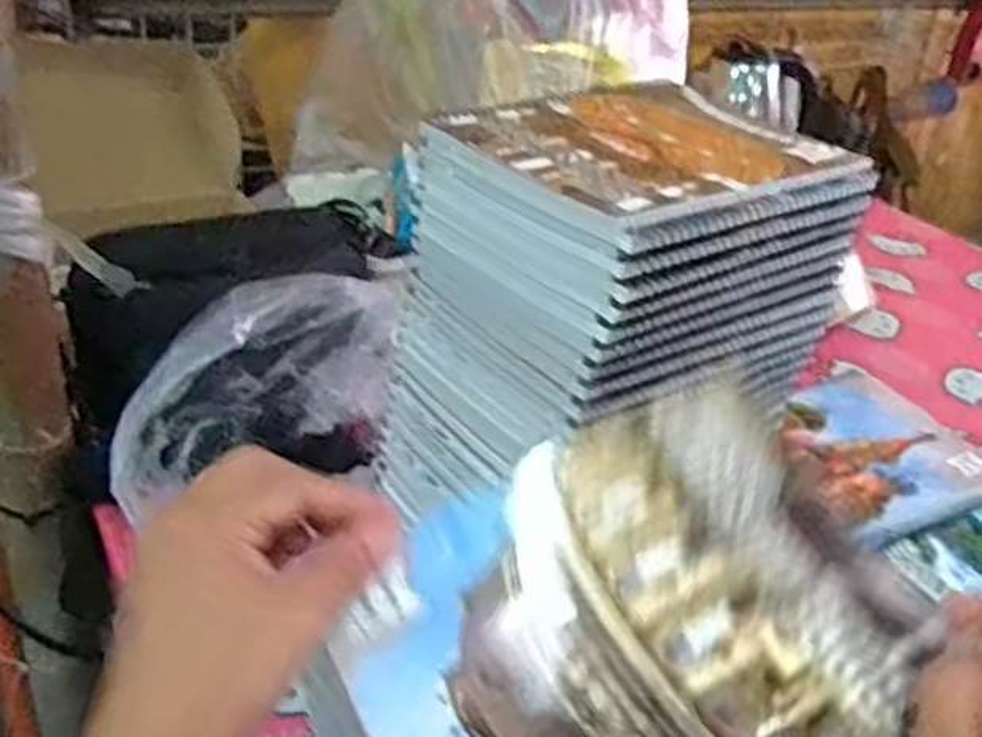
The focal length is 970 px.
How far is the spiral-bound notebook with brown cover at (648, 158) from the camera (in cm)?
52.0
